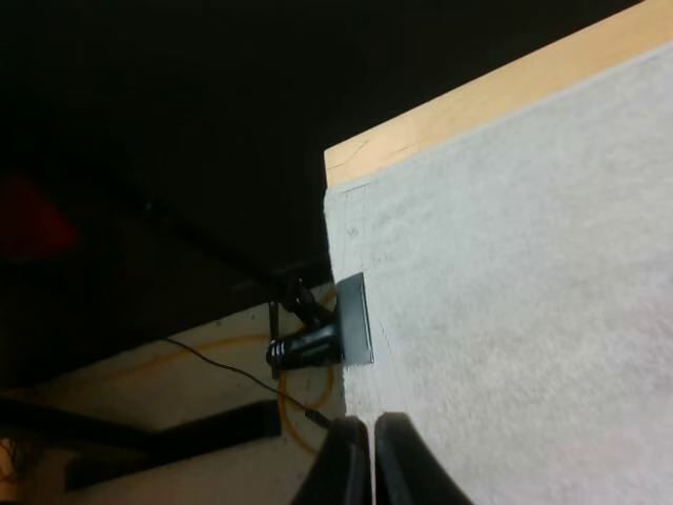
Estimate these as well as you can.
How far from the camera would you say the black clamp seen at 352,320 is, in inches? 18.5 inches
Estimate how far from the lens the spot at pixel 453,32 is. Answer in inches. 28.1 inches
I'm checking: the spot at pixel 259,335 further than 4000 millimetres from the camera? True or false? False
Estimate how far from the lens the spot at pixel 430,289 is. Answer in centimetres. 44.7 centimetres
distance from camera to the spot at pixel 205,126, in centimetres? 82.4 centimetres
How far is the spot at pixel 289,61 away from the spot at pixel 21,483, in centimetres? 165.8 centimetres
